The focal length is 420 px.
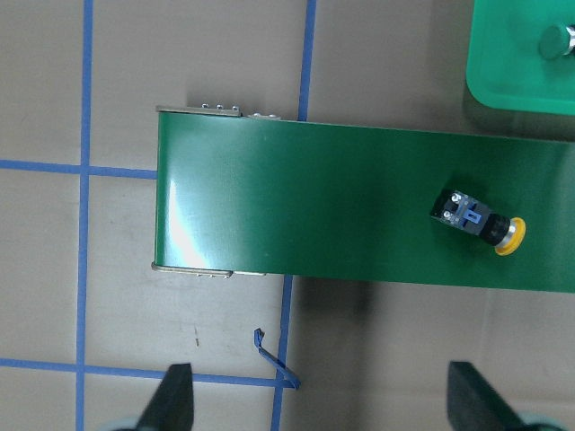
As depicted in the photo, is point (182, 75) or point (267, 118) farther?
point (182, 75)

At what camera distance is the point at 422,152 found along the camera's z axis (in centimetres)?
39.9

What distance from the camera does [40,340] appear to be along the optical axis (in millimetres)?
496

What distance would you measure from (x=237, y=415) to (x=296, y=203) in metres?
0.287

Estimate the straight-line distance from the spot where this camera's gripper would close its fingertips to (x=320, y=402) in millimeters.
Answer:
389

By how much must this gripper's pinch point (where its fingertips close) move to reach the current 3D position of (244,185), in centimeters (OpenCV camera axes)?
(-5.7, -8.7, 24.3)

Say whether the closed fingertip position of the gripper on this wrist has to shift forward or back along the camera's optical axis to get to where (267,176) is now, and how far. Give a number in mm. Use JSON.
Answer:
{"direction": "forward", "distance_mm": 242}

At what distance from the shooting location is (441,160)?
40.0 cm

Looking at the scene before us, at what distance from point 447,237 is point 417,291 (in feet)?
0.350

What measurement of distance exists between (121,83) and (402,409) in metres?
0.506

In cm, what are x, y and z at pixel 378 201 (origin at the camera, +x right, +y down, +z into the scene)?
(8.5, -1.3, 40.5)

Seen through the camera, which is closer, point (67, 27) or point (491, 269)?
point (491, 269)

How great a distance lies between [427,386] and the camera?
19.95 inches

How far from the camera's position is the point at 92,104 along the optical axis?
18.18 inches

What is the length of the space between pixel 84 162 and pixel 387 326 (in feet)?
1.308

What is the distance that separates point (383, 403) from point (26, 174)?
49.9 centimetres

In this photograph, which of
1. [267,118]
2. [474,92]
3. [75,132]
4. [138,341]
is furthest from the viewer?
[138,341]

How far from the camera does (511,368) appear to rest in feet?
1.655

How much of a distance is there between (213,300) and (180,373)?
0.365 meters

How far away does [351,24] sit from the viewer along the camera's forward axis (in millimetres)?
453

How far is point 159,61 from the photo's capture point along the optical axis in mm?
457

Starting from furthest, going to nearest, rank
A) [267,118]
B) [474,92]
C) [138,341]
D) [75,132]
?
[138,341]
[75,132]
[474,92]
[267,118]

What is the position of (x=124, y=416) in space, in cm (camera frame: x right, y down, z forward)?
(-20.5, 24.8, 51.0)

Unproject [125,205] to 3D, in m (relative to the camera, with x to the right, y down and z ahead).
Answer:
(-0.190, -0.011, 0.476)

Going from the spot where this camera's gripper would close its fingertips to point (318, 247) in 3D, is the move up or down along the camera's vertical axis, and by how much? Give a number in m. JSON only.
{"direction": "up", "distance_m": 0.026}

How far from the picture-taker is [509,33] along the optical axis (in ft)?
1.484

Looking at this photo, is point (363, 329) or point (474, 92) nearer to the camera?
point (474, 92)
